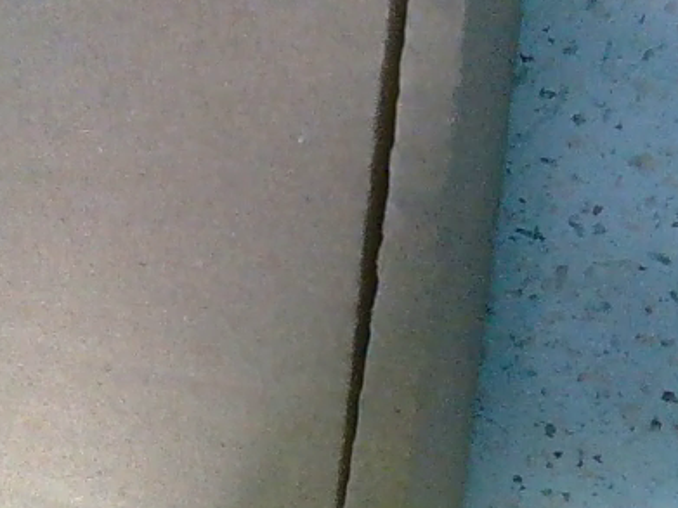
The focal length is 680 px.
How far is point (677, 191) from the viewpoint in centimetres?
12.7

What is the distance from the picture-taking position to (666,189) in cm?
12.7

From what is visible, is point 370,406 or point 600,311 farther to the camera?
point 600,311

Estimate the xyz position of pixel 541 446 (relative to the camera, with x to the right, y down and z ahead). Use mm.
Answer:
(39, 37, 132)

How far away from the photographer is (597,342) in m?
0.130

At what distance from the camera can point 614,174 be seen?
13.1 centimetres

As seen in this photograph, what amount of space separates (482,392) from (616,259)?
3.5cm

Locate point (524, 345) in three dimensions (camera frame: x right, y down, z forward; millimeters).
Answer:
(36, 18, 135)

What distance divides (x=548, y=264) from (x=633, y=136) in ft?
0.089

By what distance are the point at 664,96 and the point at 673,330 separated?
0.042m

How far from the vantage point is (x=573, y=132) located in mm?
134

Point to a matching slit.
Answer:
(371,285)

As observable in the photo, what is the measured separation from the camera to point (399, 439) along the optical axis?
0.092 meters

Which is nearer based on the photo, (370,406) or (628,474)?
(370,406)

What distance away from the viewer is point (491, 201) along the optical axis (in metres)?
0.127

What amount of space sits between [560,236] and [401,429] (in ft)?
0.196

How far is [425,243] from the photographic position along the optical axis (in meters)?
0.094
